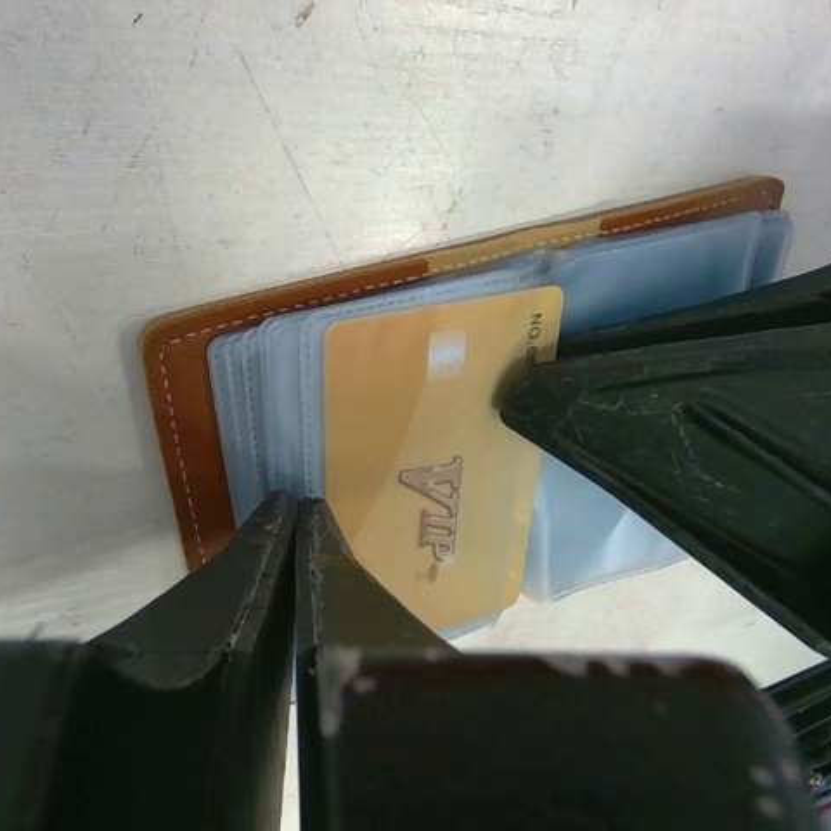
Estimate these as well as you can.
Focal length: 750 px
[request] Determine whether the tan-gold credit card is within 2 centimeters of the end-effector fingertips.
1: No
2: Yes
[reply] 1
[request] my fingertips and the wallet at pixel 231,350: how far apart?
1: 2.2 centimeters
2: 1.4 centimeters
3: 3.5 centimeters
[reply] 3
